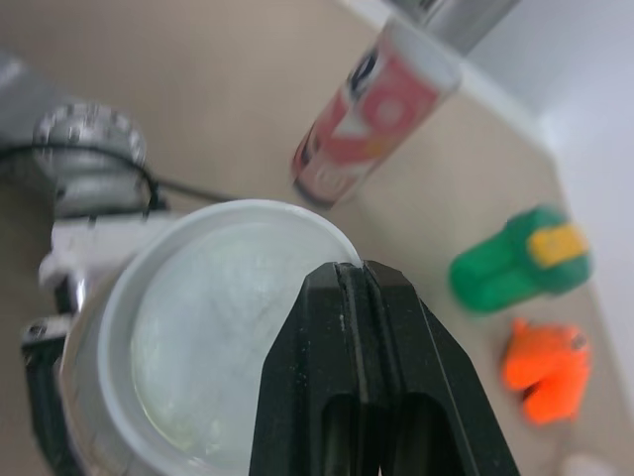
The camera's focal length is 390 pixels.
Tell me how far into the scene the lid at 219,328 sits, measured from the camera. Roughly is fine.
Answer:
10 centimeters.
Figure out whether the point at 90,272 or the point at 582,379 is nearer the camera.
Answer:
The point at 90,272.
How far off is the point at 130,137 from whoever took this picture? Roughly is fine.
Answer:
23 centimeters.
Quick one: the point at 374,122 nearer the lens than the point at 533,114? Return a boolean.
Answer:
True
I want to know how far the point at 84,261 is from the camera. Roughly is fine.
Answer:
16 centimeters.
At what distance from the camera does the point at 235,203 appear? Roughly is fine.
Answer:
11 centimeters.
